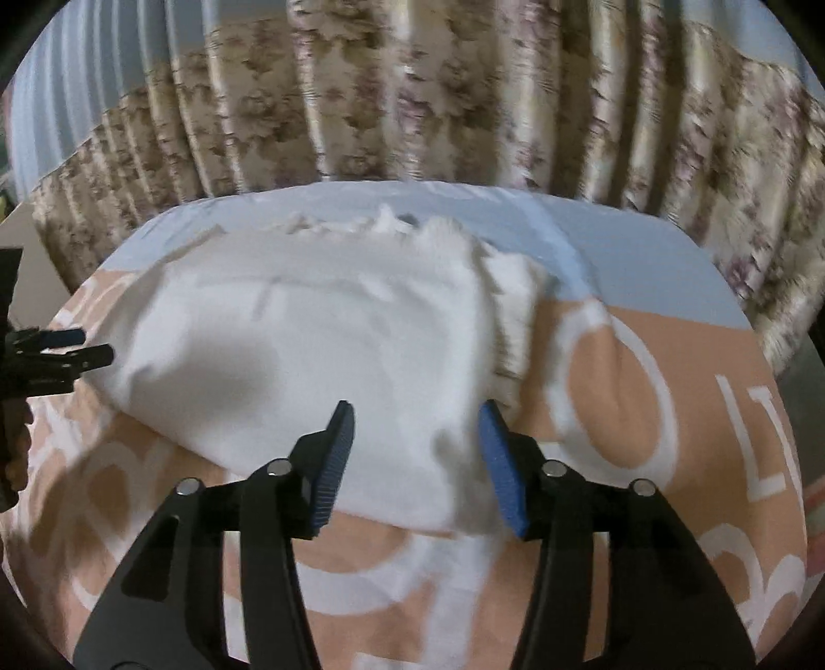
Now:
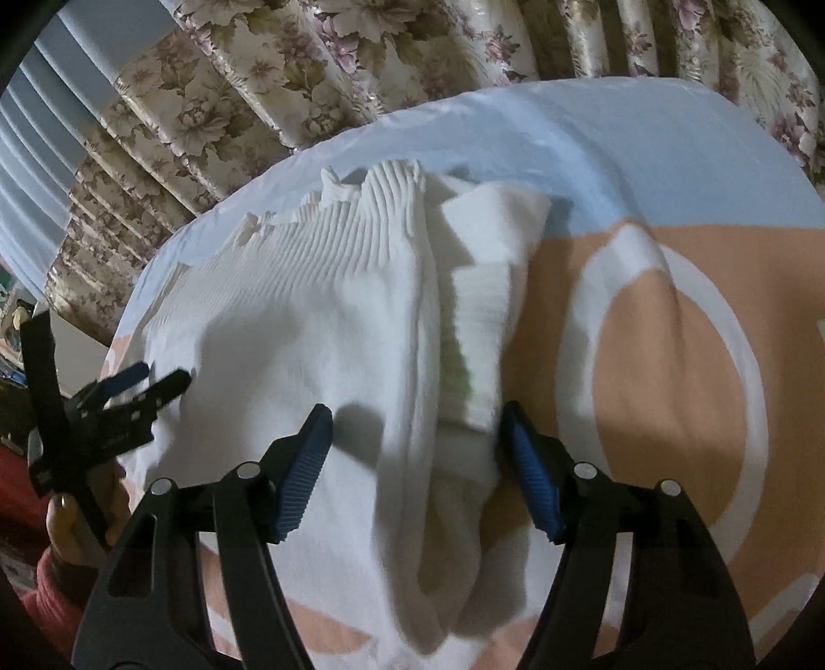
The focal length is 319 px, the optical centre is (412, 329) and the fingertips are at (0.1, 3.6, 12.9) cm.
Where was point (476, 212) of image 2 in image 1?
[508, 268]
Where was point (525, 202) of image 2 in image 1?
[537, 271]
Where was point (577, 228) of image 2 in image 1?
[561, 296]
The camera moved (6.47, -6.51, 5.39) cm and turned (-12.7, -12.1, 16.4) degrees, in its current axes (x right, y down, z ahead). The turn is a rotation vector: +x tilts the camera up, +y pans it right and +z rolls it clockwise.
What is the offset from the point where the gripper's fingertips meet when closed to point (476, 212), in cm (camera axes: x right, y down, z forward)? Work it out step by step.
Same point in image 1: (508, 268)
Lens distortion: small
Corrected for the turn = (508, 268) rotated by (12.7, 12.1, -16.4) degrees = (562, 141)
Parallax in x = 562 - 476 = 86 px
Pixels from centre = 562 - 412 = 150 px
Depth = (focal length · move right - pixels from centre · move ahead) / parallax = (319 · 6.47 - 150 · 5.39) / 86 = (2063.93 - 808.5) / 86 = 1255.43 / 86 = 14.6 cm
Right of the camera ≈ 3.1 cm
Down from the camera ≈ -5.7 cm
Offset = (right, down, depth) - fingertips = (3.1, -5.7, 14.6) - (0.1, 3.6, 12.9) = (3.0, -9.3, 1.7) cm
If I closed now, would that point be between the fingertips? no
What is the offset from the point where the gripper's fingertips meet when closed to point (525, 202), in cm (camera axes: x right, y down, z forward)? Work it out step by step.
Same point in image 1: (537, 271)
Lens distortion: large, but it has little effect on this depth
Corrected for the turn = (537, 271) rotated by (12.7, 12.1, -16.4) degrees = (600, 130)
Parallax in x = 600 - 525 = 75 px
Pixels from centre = 600 - 412 = 188 px
Depth = (focal length · move right - pixels from centre · move ahead) / parallax = (319 · 6.47 - 188 · 5.39) / 75 = (2063.93 - 1013.32) / 75 = 1050.61 / 75 = 14.0 cm
Right of the camera ≈ 5.5 cm
Down from the camera ≈ -6.2 cm
Offset = (right, down, depth) - fingertips = (5.5, -6.2, 14.0) - (0.1, 3.6, 12.9) = (5.4, -9.8, 1.1) cm
If I closed now, would that point be between the fingertips? no
